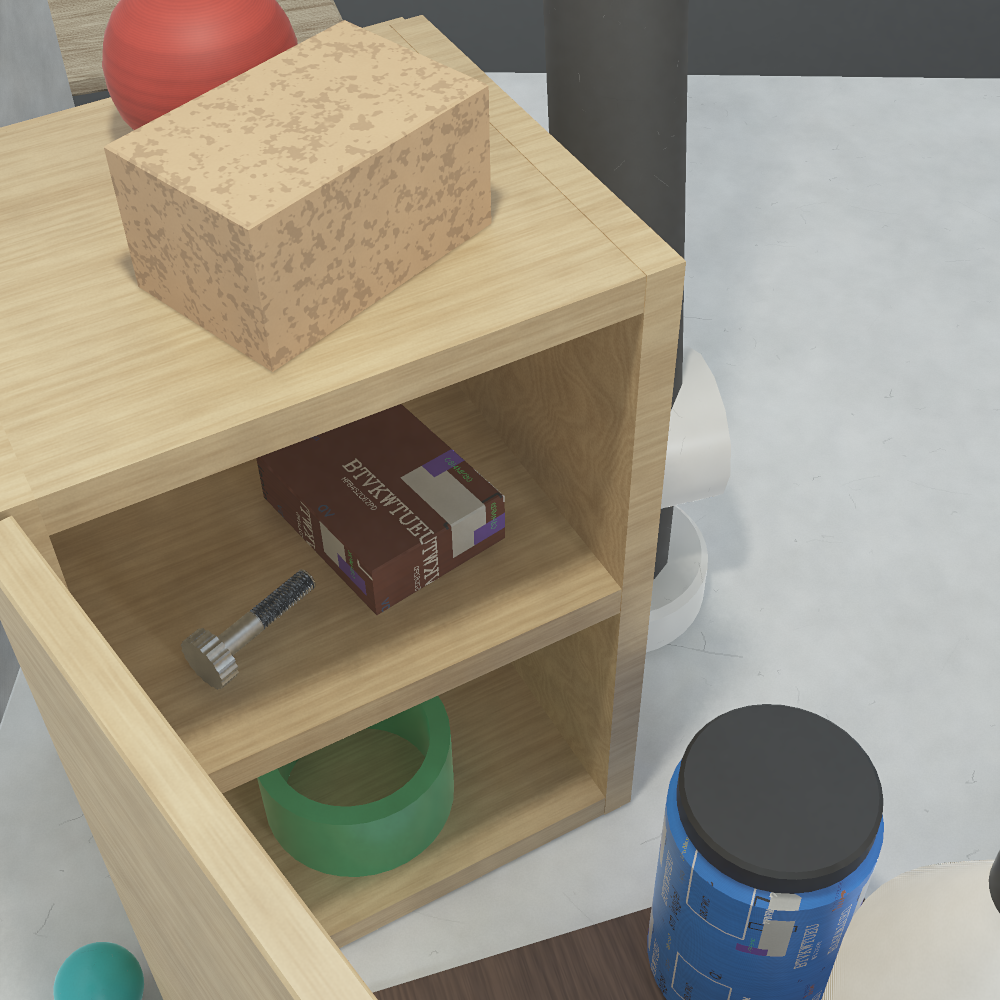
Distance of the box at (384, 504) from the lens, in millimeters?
588
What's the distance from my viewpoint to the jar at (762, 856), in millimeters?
538
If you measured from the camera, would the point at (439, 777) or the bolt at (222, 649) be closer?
bolt at (222, 649)
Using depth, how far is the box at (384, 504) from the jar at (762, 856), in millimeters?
206
